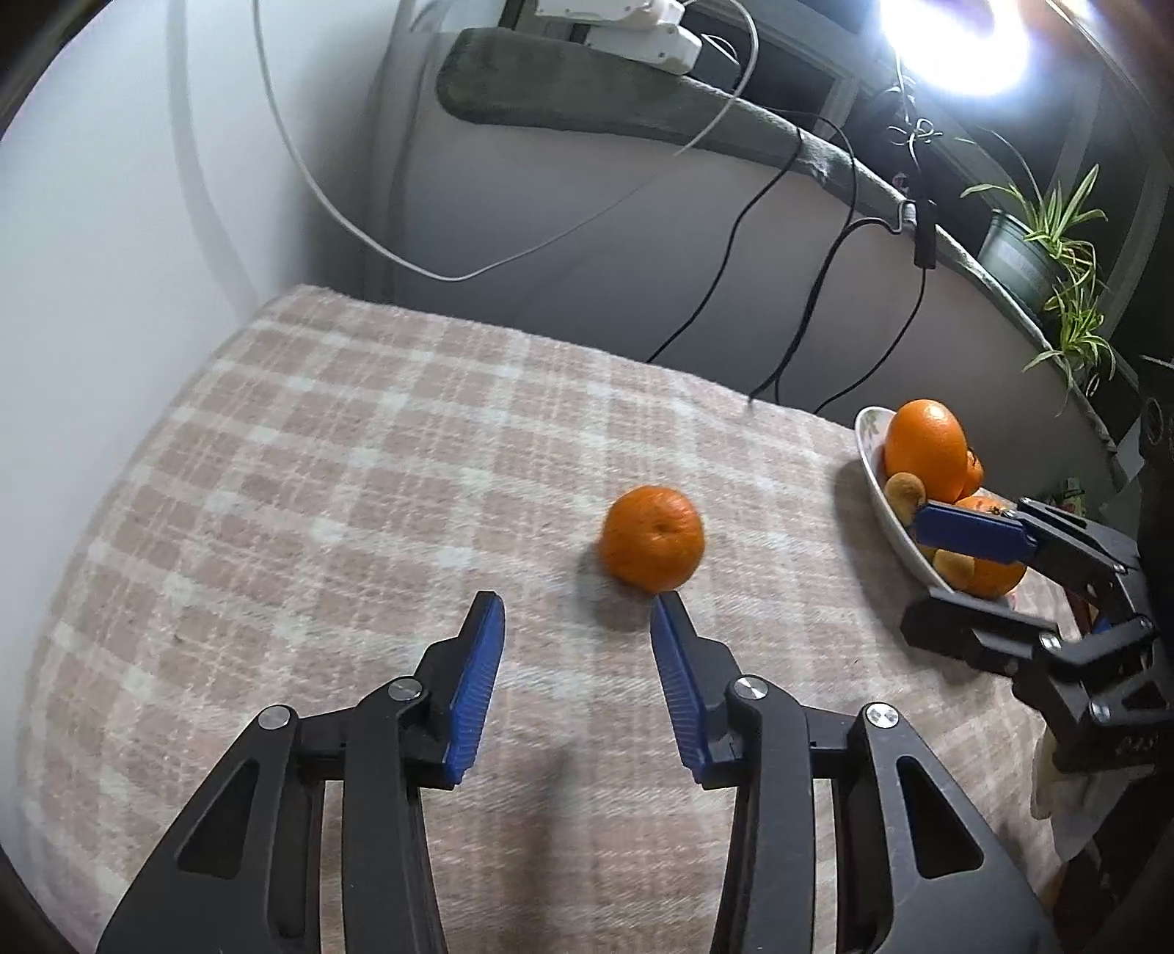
In the image, which direction should the tall orange seen at [927, 442] be nudged to increase its distance from the big round orange seen at [654, 538], right or left?
right

If the tall orange seen at [927, 442] stays put and the big round orange seen at [654, 538] is nudged so they touch, which way is the big round orange seen at [654, 538] nudged, left or right, as the camera sees it?
right

Suppose someone stood far beyond both objects, looking straight back toward the camera. Which would be farther from them, the tall orange seen at [927, 442] or the big round orange seen at [654, 538]?
the big round orange

